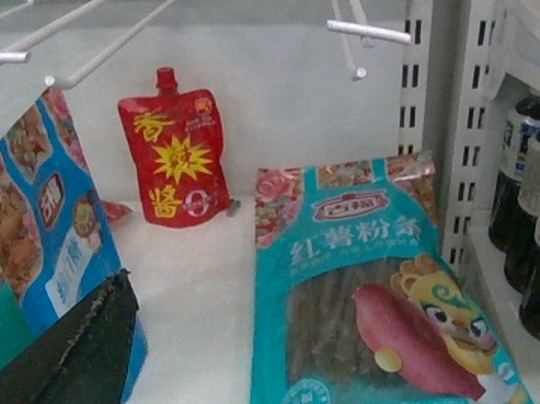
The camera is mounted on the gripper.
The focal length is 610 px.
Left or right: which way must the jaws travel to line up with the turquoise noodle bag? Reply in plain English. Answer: Confirmed: right.
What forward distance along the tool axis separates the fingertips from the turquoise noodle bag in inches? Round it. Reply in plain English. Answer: Approx. 10 inches.
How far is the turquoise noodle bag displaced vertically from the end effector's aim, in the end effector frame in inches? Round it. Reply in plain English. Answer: Jog 11 inches down.
